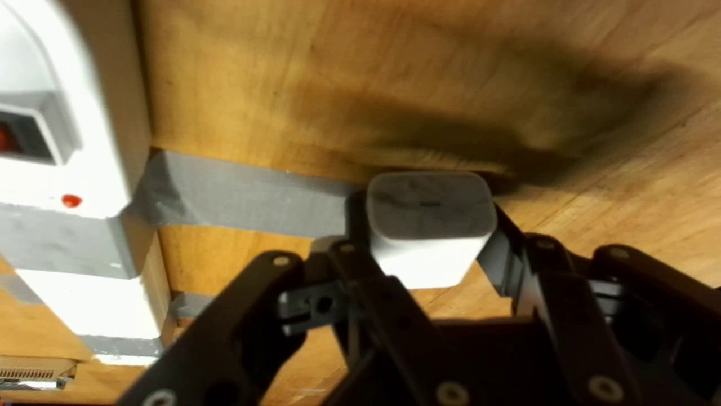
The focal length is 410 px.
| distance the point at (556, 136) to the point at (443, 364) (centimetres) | 10.0 |
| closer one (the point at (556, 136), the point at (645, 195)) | point at (556, 136) |
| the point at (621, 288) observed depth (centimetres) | 11.4 |
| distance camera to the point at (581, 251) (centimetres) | 21.5 |
